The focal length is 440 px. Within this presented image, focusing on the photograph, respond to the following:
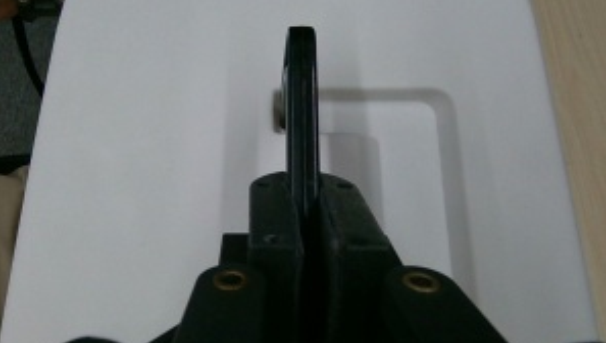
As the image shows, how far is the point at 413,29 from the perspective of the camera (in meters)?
0.151

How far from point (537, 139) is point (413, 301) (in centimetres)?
9.0

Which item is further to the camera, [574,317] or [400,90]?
[400,90]

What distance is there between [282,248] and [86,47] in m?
0.120

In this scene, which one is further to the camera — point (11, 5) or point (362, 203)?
point (11, 5)

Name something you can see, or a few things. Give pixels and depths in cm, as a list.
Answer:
- lid [152,135]: 13.7 cm

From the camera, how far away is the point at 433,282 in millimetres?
72

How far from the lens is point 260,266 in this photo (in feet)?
0.246

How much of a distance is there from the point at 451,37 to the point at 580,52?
0.282 m

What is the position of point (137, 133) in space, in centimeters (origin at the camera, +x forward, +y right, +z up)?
(13.7, -5.3, 1.2)

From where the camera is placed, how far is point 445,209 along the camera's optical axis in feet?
0.437

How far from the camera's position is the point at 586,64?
1.208ft

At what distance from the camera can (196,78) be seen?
145mm

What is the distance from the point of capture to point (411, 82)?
14.5 centimetres

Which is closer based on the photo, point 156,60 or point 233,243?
point 233,243

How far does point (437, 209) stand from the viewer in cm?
13.3

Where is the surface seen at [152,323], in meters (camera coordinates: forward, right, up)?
(0.110, -0.039, -0.039)

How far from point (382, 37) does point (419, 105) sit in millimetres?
26
